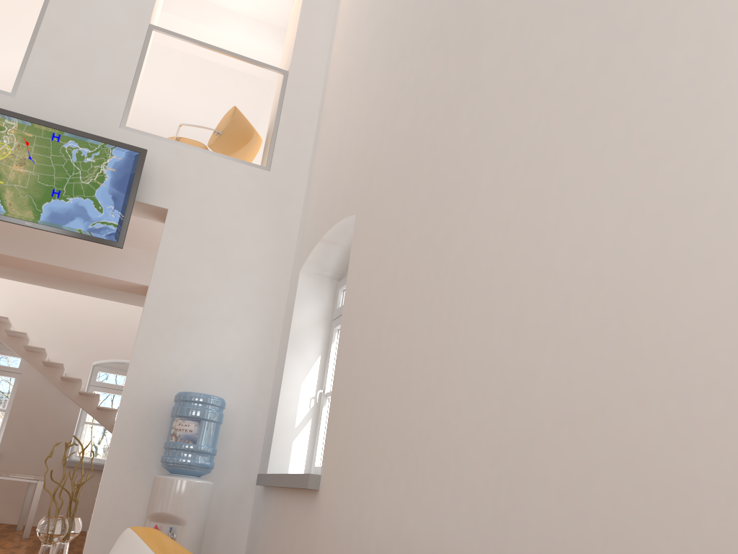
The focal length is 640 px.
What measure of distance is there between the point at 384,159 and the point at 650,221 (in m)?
2.37

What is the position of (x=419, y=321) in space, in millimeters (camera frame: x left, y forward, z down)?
(-223, 2804, 194)

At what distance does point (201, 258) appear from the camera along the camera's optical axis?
532cm

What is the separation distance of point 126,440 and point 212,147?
8.41ft

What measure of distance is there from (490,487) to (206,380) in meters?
3.49

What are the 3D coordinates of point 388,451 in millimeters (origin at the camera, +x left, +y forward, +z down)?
(-87, 2792, 764)

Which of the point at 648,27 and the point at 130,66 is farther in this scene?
the point at 130,66

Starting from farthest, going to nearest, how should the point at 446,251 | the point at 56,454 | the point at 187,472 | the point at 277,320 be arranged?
the point at 56,454 > the point at 277,320 > the point at 187,472 > the point at 446,251

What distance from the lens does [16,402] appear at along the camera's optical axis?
10.1 meters

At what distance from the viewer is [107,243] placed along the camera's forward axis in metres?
5.00

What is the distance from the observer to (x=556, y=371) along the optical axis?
72.2 inches

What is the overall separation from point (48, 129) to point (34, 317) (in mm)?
6688

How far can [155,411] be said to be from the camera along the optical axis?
4.86 metres

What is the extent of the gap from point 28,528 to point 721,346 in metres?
8.96

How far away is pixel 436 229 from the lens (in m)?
2.87

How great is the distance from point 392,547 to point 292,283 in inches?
124

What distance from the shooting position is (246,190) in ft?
18.5

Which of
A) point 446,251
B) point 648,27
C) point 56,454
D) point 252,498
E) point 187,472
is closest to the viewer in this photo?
point 648,27

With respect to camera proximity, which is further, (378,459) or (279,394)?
(279,394)

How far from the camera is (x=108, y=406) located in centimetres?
1252

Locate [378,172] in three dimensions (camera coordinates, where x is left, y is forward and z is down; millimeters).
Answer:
(-55, 3889, -634)

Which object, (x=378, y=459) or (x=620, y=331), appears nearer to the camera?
(x=620, y=331)

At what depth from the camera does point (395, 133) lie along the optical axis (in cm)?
375
